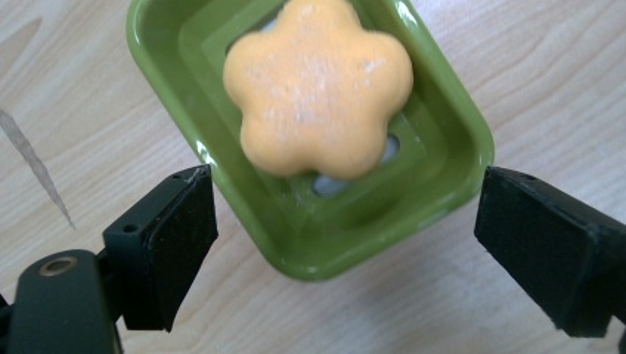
### Estimate how far from the lens the orange flower-shaped soap at 319,81 is.
a) 5.7 cm
b) 9.8 cm
c) 3.3 cm
b

### Check which of the spot at 163,170 and the spot at 597,174 is farther from the camera.
a) the spot at 597,174
b) the spot at 163,170
b

### How far back from the lens is the spot at 551,73?
a) 7.7 cm
b) 21.9 cm
c) 13.0 cm
c

### How far is the spot at 43,273 from the orange flower-shaped soap at 319,81?
a) 15.1 cm
b) 4.3 cm
c) 8.0 cm
c

### I'm trying to figure out if the spot at 43,273 or the spot at 473,114 is closer to the camera. Which?
a) the spot at 473,114
b) the spot at 43,273
b

